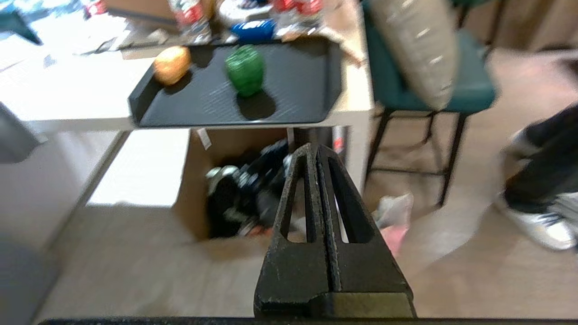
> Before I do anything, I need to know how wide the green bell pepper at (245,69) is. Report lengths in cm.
approx. 7.1 cm
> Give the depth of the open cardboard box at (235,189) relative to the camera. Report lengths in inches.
approx. 48.7 in
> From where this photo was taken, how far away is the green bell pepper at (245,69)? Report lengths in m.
approx. 0.526 m
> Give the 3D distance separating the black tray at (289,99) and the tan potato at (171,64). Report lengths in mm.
approx. 272 mm
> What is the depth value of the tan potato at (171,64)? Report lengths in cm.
approx. 61.7 cm
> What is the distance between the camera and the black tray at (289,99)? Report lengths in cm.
approx. 55.5 cm
